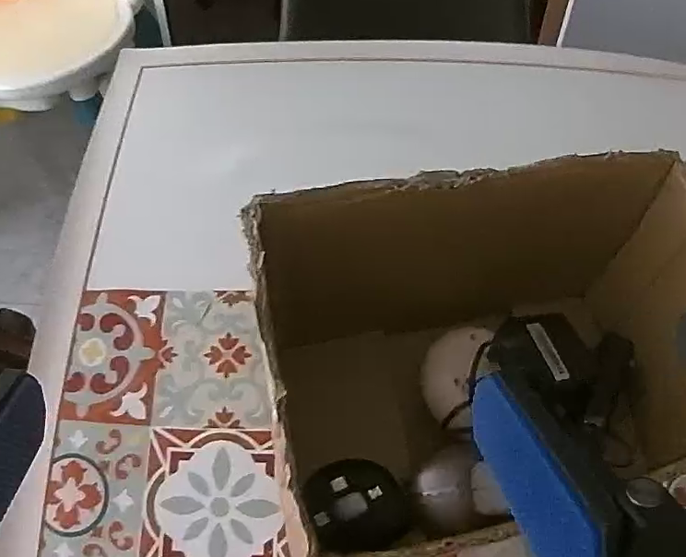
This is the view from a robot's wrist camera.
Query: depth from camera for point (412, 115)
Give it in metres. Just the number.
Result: 0.496
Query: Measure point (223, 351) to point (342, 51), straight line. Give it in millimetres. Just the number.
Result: 344
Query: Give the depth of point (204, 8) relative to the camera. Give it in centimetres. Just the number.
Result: 115.1
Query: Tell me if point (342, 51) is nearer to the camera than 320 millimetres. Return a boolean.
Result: False
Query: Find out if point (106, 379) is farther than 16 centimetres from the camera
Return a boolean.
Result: True
